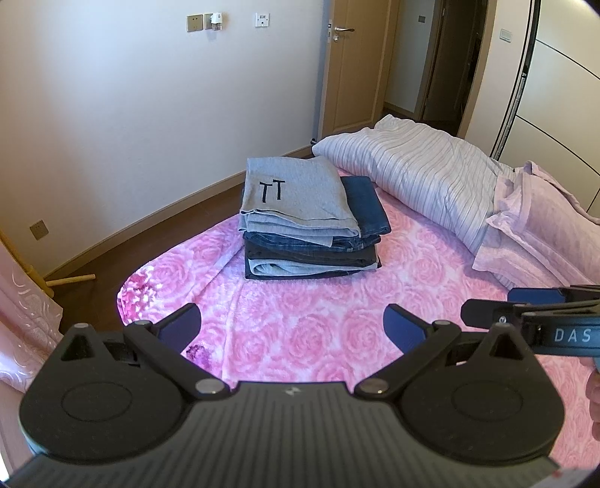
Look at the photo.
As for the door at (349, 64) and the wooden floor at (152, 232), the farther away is the door.
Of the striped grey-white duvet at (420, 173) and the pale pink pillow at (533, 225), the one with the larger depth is the striped grey-white duvet.
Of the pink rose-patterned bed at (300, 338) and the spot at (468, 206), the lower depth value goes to the pink rose-patterned bed at (300, 338).
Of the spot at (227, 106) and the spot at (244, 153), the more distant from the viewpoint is the spot at (244, 153).
